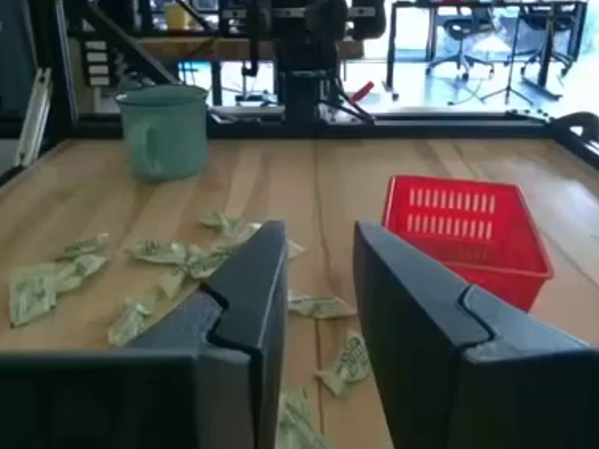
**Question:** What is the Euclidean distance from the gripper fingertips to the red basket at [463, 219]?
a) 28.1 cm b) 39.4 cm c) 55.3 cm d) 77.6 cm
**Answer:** b)

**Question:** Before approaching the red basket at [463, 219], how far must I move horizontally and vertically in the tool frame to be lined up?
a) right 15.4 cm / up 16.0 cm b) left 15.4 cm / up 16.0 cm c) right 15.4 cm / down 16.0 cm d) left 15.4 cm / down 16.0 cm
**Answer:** c)

